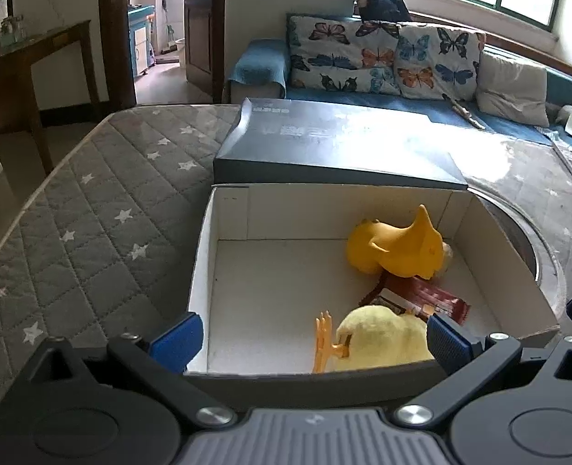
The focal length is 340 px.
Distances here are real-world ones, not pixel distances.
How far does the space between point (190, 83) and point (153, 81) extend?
0.432 m

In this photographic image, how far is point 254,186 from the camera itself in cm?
31.1

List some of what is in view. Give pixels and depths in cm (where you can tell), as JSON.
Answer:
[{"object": "open box", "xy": [202, 268]}, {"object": "yellow plush chick", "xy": [377, 337], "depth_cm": 21.2}, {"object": "orange-yellow rubber toy", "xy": [395, 249], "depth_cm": 26.6}, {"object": "red snack packet", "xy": [427, 300], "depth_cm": 26.8}, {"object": "dark grey lid", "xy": [336, 148], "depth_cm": 37.2}]

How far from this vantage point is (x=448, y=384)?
6.7cm

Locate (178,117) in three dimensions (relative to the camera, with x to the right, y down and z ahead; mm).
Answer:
(-203, -214, 594)

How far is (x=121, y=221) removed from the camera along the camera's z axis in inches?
14.74

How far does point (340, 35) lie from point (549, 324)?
5.959ft

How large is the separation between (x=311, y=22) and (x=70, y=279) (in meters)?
1.815

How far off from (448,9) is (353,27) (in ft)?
3.997

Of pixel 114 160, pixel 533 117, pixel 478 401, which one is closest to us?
pixel 478 401

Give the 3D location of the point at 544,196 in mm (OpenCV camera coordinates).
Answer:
(441, -64, 461)

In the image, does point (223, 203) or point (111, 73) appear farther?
point (111, 73)

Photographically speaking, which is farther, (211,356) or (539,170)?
(539,170)

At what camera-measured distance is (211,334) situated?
26.9 cm

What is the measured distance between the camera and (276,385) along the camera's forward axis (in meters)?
0.184

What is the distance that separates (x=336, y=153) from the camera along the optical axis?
14.25 inches

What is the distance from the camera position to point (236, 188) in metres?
0.309

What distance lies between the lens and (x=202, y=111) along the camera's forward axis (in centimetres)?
61.4
